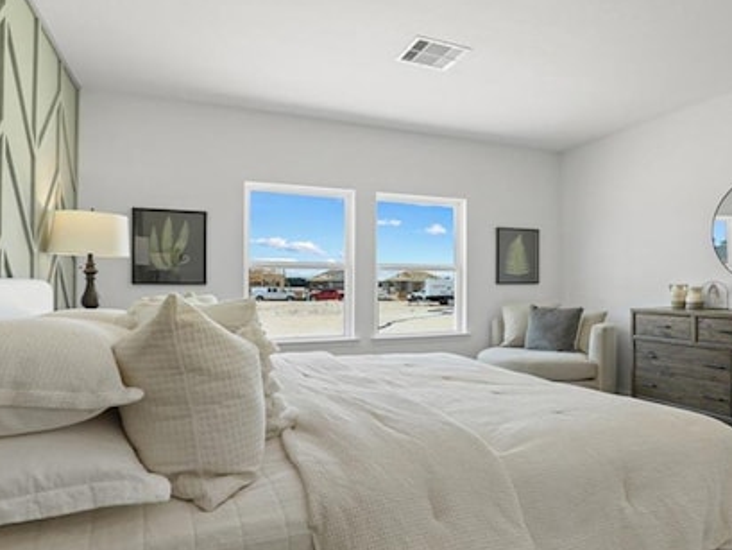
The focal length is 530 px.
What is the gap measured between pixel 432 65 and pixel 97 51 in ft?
6.75

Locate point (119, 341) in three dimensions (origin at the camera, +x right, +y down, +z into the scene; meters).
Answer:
(-0.56, 0.15, 1.31)

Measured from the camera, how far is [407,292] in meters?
5.07

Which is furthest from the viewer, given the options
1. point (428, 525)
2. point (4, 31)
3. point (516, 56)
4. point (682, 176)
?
point (682, 176)

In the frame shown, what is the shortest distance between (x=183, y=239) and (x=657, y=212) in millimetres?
3937

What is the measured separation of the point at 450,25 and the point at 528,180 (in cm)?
272

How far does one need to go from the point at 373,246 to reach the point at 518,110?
1713mm

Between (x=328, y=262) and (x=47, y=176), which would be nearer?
(x=47, y=176)

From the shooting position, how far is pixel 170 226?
4335 millimetres

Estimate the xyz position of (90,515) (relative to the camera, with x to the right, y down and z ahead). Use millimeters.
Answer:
(-530, 472, 1117)

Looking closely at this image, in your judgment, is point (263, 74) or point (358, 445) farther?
point (263, 74)

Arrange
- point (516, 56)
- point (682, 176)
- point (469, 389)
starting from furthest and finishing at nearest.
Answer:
point (682, 176)
point (516, 56)
point (469, 389)

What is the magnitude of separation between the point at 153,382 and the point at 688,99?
424cm

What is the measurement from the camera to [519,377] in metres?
2.23

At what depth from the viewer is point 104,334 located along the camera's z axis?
1.35m

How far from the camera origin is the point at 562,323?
448cm

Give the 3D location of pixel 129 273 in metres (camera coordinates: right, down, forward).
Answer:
(-1.74, -0.01, 4.27)

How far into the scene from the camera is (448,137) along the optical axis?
5012 mm

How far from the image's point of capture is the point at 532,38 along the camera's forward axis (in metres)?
2.99

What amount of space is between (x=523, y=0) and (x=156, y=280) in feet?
10.7

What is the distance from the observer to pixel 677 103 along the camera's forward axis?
153 inches

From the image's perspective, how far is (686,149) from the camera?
4.00 m
